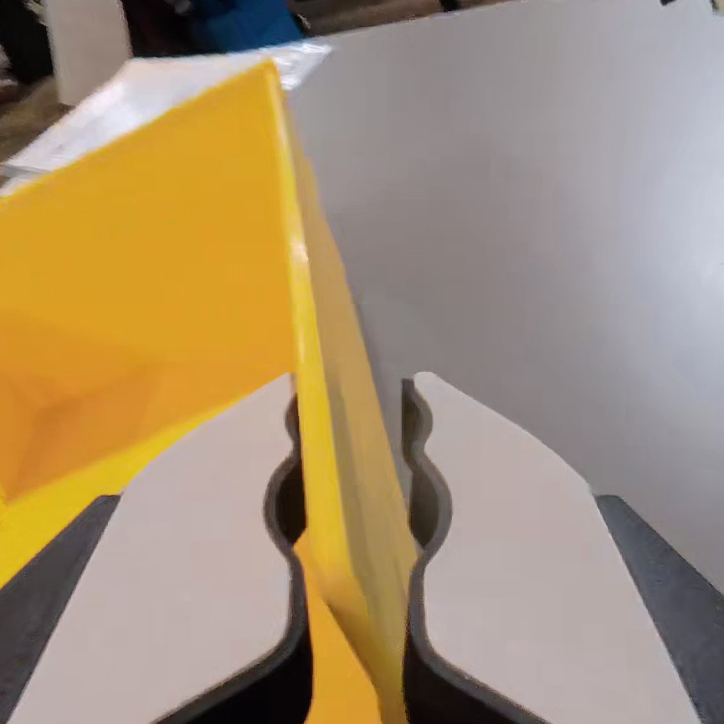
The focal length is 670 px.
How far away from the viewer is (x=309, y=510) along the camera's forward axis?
97 mm

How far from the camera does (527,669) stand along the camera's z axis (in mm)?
67

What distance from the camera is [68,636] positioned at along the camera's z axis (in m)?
0.07

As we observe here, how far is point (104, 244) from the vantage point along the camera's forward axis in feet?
1.06

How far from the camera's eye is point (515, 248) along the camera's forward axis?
0.31 meters

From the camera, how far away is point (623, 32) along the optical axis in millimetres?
408

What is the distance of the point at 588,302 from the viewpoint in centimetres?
27.3

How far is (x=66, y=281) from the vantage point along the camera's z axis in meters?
0.33

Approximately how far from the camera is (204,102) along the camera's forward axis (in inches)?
11.61
